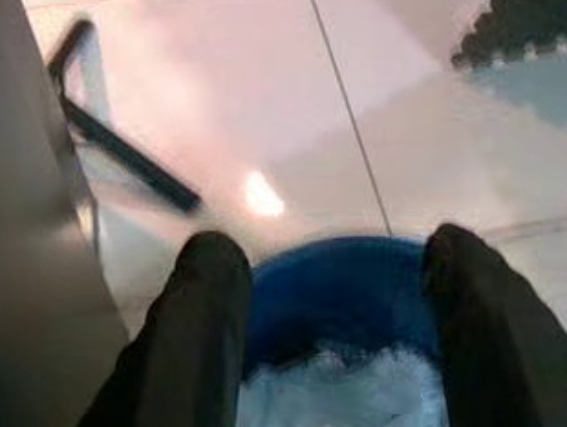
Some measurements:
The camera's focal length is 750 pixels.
how far between the spot at pixel x=275, y=264 and the spot at pixel x=348, y=167
[inches] Leave out the unit.
15
Tell me which of the spot at pixel x=348, y=167 and the spot at pixel x=346, y=400 is more distant from the lens.
spot at pixel x=348, y=167
Quick one: depth of the spot at pixel x=176, y=156 in inches? Leave out the unit.
37
Tell me whether the spot at pixel x=388, y=339 is closer to the camera than the spot at pixel x=59, y=28. (yes/no)
yes
how far away is the spot at pixel x=275, y=264 from the camera in this shot
[inches] Leave out the unit.
23
Camera-to-spot at pixel x=522, y=8 range in inches? Leave out the unit.
34
